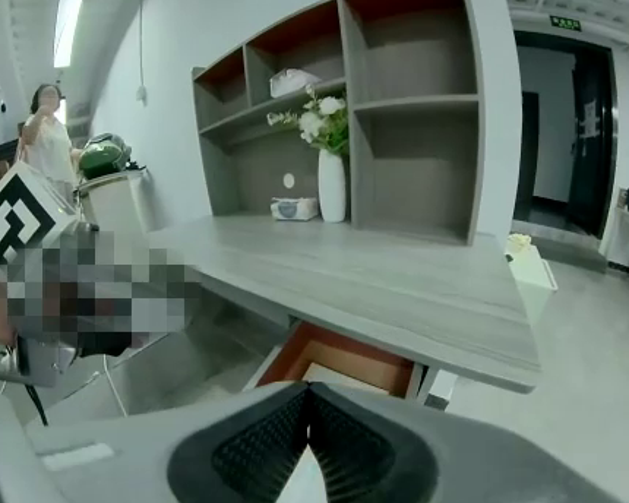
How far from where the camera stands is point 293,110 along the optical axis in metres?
0.59

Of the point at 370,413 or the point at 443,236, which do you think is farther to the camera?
the point at 443,236

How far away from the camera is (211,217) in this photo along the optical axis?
2.835 feet

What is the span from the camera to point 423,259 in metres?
0.34

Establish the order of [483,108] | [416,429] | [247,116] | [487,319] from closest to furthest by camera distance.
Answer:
1. [416,429]
2. [487,319]
3. [483,108]
4. [247,116]

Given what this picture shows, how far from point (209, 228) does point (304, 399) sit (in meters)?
0.68

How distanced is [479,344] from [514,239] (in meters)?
0.93

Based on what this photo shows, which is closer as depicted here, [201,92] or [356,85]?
[356,85]

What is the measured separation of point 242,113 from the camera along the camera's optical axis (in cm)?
58.4

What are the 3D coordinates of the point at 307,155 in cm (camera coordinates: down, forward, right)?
(-29.6, 66.4, -2.0)

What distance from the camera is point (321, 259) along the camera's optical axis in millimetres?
363

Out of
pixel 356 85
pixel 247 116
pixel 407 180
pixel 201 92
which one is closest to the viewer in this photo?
pixel 356 85

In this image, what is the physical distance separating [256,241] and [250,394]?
0.42 m

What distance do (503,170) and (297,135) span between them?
0.56 meters

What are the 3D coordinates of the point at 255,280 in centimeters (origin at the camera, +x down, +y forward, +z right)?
(4.0, 31.0, -8.5)

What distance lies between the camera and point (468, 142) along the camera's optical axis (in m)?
0.41

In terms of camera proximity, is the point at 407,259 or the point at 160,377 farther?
the point at 160,377

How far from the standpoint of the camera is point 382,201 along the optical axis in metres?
0.57

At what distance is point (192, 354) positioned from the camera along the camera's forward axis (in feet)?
2.86

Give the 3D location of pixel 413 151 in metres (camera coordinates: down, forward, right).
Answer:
(-0.242, 0.488, 0.233)

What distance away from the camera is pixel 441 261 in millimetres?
325

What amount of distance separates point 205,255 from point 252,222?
257 mm

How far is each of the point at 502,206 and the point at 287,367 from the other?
0.55m
